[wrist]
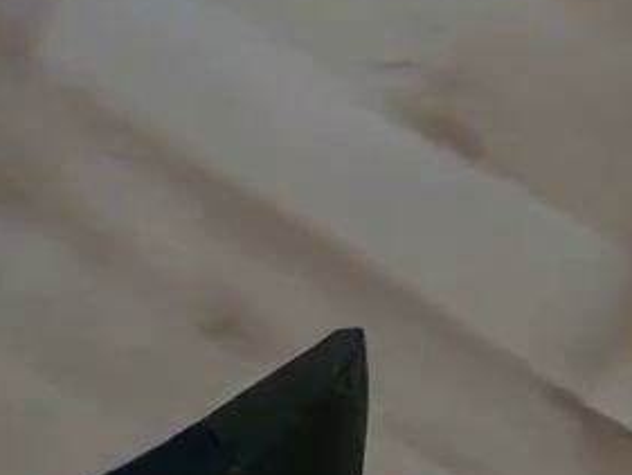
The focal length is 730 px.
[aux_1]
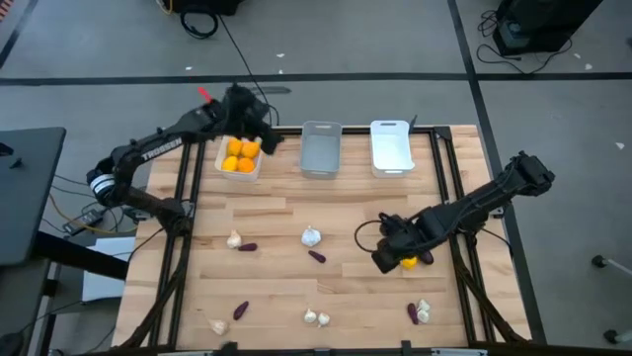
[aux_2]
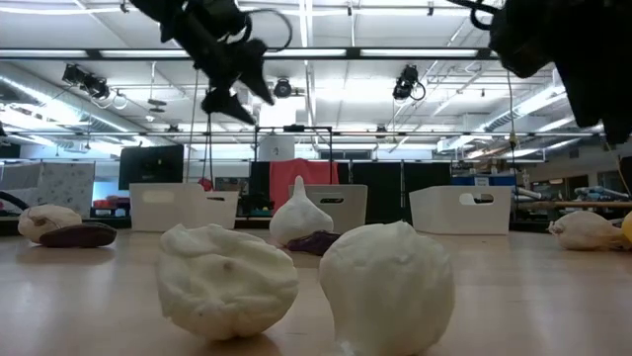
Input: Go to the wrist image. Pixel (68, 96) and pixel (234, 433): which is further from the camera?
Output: pixel (68, 96)
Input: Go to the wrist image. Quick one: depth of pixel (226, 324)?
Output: 23.8 centimetres
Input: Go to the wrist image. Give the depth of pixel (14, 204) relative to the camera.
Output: 24.9 centimetres
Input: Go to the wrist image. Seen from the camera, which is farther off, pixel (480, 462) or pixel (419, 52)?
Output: pixel (480, 462)
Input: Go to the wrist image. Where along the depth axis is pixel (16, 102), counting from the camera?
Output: 23.6 centimetres
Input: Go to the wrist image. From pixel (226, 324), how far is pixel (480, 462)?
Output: 9.0 centimetres
